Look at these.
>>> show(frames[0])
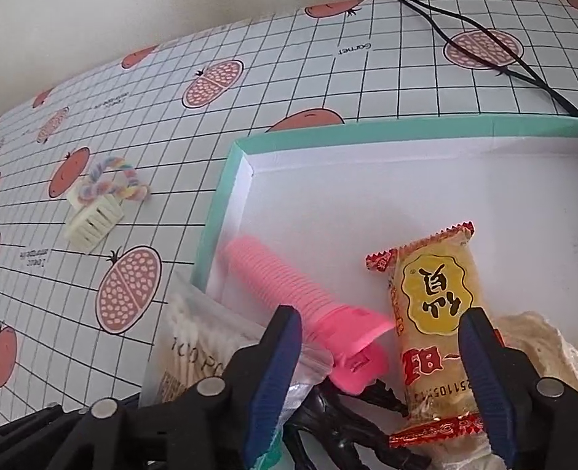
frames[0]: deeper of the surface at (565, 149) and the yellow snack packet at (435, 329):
surface at (565, 149)
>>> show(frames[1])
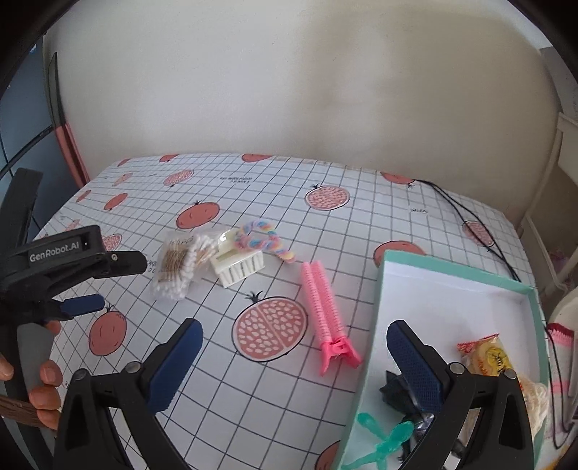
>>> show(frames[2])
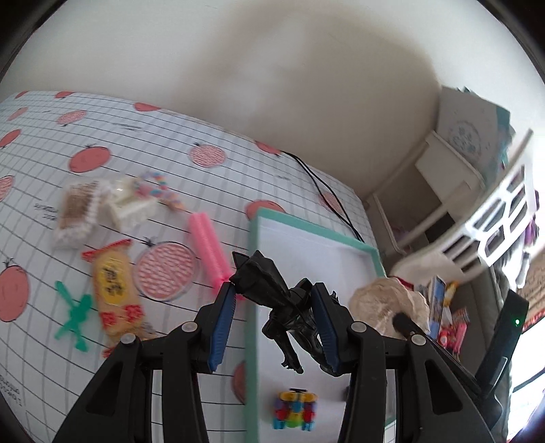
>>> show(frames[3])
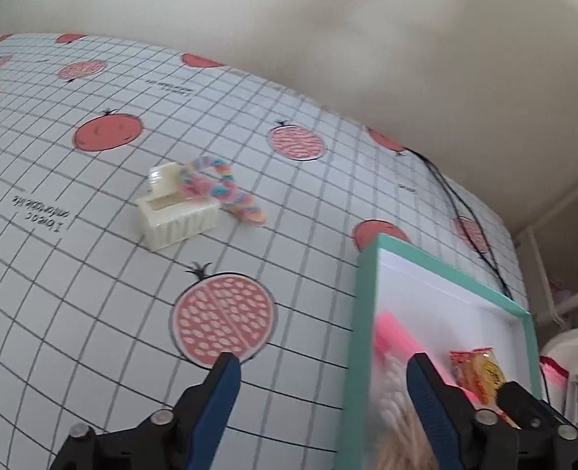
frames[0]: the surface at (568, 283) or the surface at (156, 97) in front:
surface at (568, 283)
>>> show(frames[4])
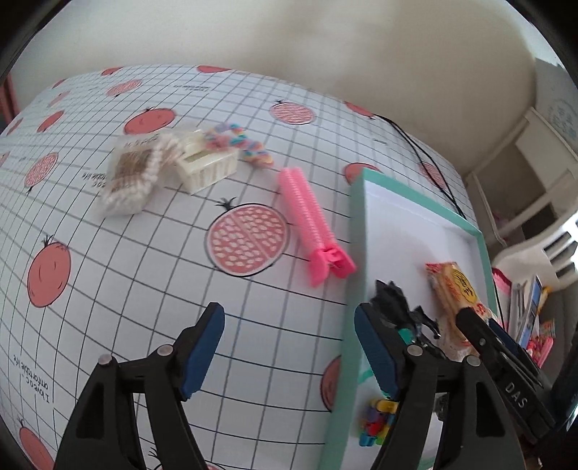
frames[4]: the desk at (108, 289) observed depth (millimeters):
128
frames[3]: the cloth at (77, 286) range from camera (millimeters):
159
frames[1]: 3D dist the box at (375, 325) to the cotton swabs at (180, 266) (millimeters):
184
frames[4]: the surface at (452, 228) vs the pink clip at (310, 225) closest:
pink clip at (310, 225)
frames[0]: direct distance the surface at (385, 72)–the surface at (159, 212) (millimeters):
212
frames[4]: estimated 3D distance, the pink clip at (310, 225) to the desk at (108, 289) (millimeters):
169
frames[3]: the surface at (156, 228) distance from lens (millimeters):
172
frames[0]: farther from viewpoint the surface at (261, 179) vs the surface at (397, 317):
surface at (261, 179)
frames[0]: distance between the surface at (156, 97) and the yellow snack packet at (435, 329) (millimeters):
376
